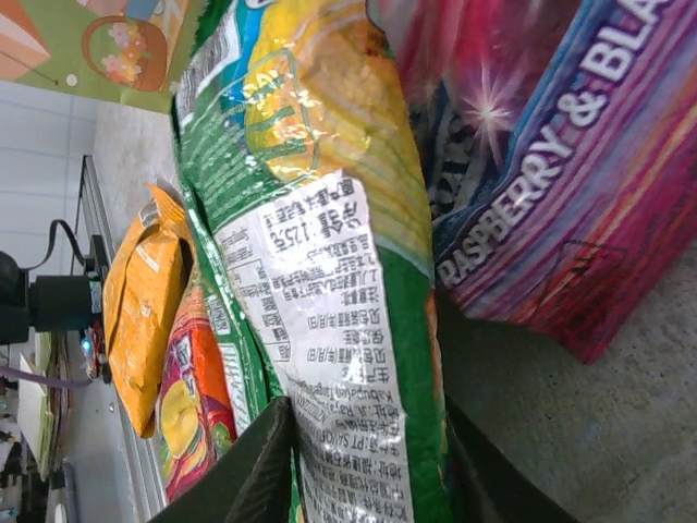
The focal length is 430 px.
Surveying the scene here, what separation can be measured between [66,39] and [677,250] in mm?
283

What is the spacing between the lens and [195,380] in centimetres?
16.9

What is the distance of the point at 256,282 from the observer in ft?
0.261

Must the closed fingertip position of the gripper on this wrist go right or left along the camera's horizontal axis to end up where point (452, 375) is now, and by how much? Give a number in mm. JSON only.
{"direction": "right", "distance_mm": 23}

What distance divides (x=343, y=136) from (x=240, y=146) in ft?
0.077

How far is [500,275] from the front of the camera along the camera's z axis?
0.083m

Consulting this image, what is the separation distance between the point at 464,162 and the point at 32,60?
251 millimetres

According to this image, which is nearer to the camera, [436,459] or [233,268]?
[436,459]

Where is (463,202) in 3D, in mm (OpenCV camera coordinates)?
(23, -12, 87)

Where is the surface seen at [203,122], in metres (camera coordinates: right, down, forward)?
(-0.029, -0.028, 0.084)

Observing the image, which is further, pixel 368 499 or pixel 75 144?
pixel 75 144

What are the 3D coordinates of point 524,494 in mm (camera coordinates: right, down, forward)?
(23, 31, 56)

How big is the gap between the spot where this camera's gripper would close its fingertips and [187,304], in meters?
0.113

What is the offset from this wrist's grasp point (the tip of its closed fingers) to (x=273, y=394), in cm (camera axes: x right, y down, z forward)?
(-2.0, -0.5, 0.2)

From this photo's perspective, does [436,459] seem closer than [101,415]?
Yes

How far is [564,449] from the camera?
0.086 m

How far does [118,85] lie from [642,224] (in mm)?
278

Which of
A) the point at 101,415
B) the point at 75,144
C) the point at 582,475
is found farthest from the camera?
the point at 75,144

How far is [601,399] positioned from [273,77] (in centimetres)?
8.3

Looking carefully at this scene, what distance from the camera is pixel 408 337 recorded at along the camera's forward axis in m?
0.059

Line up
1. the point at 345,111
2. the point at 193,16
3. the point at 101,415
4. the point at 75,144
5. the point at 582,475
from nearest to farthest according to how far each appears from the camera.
the point at 345,111 < the point at 582,475 < the point at 193,16 < the point at 101,415 < the point at 75,144

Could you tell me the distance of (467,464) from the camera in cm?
6.4

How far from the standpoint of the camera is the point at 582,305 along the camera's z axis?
0.259 feet

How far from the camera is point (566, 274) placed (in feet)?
0.253

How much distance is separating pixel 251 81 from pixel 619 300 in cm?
7.5

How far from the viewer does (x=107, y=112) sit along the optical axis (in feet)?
1.750

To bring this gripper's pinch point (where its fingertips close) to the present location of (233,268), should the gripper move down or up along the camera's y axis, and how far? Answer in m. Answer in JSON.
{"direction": "up", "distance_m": 0.033}
